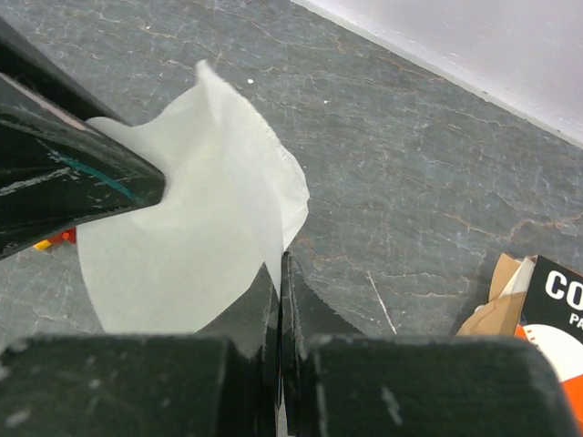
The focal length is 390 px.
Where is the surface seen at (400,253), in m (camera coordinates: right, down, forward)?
(0.119, 0.038, 0.432)

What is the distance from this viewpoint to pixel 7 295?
1.248ft

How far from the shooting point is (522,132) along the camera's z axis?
504 mm

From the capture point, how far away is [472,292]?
16.69 inches

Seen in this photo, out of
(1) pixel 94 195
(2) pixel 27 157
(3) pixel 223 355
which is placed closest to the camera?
(3) pixel 223 355

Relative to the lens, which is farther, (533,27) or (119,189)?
(533,27)

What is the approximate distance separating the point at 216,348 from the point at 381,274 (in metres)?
0.404

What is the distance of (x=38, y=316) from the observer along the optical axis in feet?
1.235

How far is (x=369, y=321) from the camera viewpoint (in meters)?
0.403

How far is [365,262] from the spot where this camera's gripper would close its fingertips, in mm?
290

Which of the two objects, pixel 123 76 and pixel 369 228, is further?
pixel 123 76

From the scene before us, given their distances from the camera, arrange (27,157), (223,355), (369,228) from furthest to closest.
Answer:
(369,228) → (27,157) → (223,355)

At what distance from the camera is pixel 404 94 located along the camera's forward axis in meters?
0.509

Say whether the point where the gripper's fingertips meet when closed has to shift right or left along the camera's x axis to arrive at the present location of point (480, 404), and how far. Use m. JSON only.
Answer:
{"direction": "right", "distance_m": 0.018}

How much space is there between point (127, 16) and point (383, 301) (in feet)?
1.584

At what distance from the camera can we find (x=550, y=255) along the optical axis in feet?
1.469

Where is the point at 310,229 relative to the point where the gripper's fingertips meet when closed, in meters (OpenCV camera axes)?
(0.024, -0.005, 0.282)

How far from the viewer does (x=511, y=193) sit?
1.547 feet

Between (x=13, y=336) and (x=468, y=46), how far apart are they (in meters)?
0.609

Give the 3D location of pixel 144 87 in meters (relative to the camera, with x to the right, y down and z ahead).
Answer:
(-0.180, -0.160, 0.478)

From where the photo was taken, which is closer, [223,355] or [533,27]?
[223,355]

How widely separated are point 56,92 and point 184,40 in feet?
1.478

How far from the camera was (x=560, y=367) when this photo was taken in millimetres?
350

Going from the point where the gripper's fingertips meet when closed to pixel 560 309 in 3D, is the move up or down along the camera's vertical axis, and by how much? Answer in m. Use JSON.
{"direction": "down", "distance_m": 0.068}

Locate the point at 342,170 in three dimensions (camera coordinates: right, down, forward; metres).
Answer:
(0.059, -0.056, 0.462)

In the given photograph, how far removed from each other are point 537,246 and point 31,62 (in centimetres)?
49.9

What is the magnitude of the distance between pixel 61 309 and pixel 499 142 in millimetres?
533
